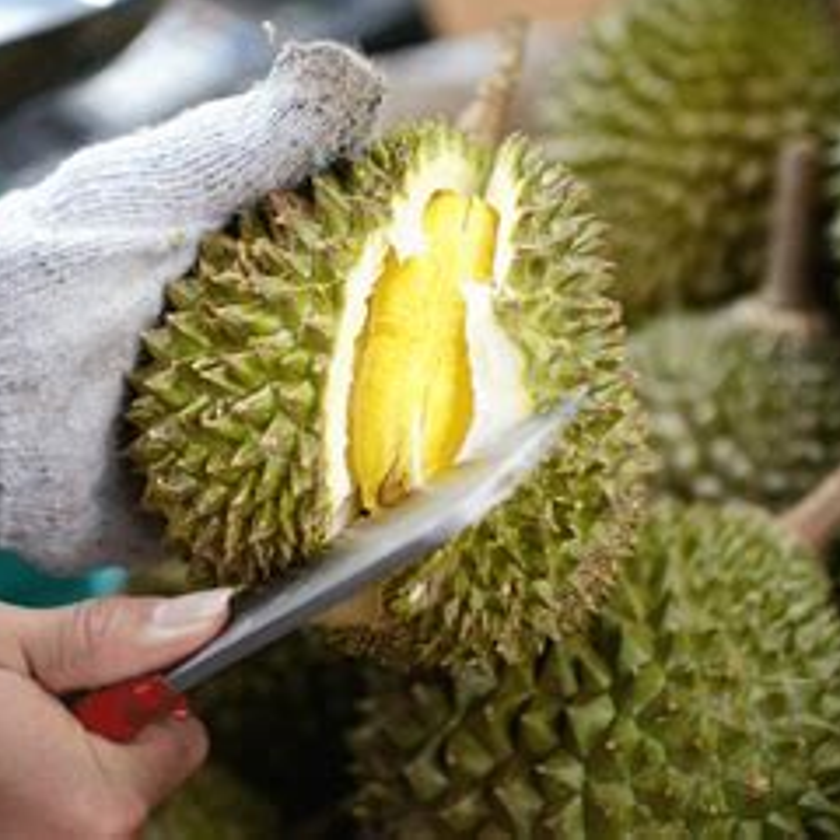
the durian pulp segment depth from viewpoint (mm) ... 691
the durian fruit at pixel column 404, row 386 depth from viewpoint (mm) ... 690
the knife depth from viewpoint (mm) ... 653
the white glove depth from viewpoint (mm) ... 716
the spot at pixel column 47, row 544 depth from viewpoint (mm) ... 759
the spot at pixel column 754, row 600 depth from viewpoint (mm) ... 788
